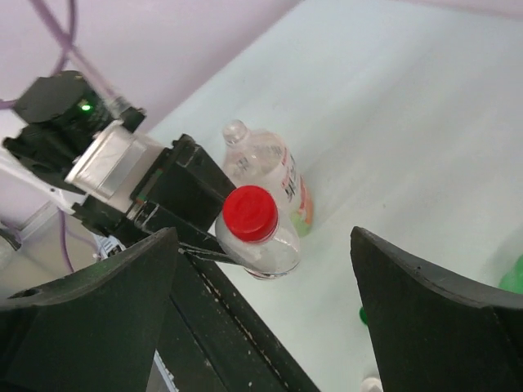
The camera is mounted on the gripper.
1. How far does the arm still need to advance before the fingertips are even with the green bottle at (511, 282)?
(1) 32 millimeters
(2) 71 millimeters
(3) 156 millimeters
2
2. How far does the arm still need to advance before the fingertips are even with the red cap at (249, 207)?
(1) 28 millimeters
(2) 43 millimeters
1
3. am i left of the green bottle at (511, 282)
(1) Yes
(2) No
1
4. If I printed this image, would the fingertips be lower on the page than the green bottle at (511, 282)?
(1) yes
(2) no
2
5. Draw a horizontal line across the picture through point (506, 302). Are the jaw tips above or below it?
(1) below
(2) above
2
